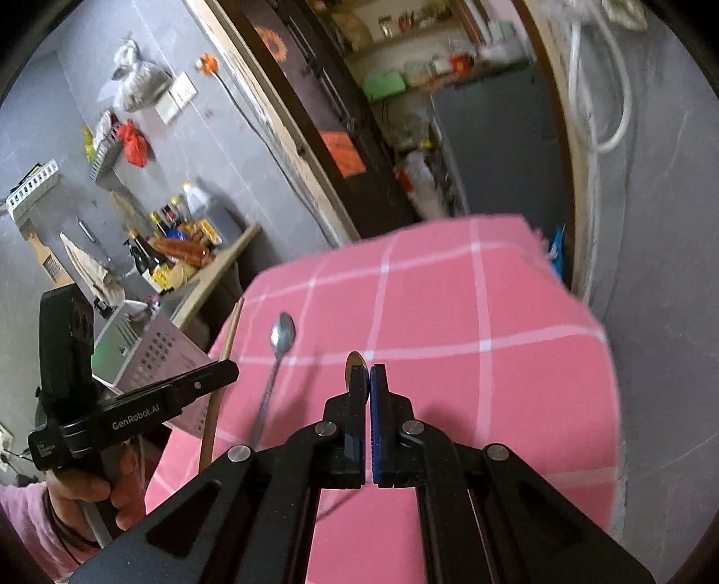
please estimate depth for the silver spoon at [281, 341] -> Around 30.8cm
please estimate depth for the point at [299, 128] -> Around 60.8cm
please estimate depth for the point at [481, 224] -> Around 28.0cm
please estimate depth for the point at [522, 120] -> Around 67.0cm
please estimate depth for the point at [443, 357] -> Around 20.4cm
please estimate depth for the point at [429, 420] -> Around 17.5cm
